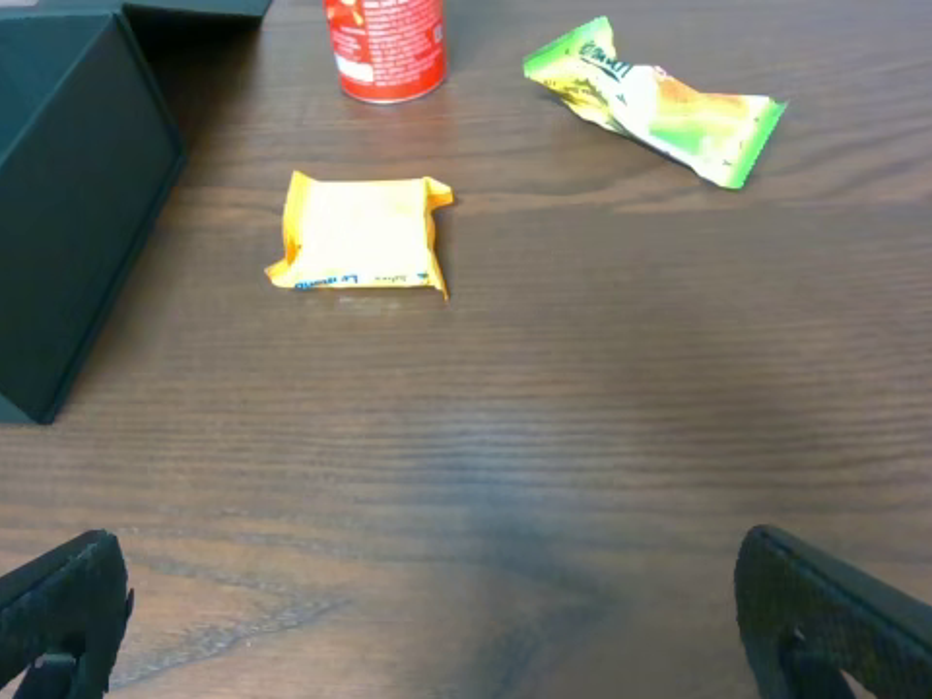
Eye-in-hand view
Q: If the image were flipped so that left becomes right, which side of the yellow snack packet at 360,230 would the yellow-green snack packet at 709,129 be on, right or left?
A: left
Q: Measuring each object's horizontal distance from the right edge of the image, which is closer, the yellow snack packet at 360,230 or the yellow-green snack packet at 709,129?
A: the yellow-green snack packet
